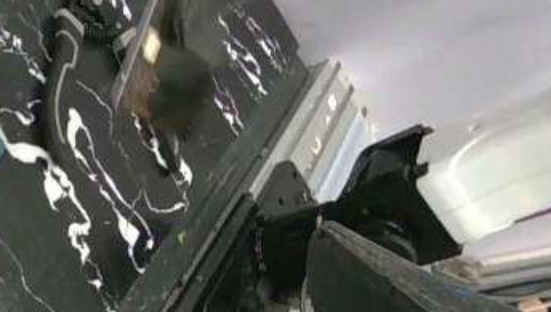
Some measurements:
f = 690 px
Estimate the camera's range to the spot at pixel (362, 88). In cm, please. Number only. 77.5
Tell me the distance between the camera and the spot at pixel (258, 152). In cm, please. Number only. 59.6
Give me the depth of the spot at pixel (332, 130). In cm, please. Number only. 71.8
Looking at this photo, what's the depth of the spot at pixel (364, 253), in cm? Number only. 12.6
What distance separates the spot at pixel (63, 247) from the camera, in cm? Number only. 37.7
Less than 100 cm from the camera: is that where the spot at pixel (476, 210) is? Yes
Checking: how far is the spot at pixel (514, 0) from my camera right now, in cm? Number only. 68.3
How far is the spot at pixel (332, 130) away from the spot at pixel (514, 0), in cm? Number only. 19.6
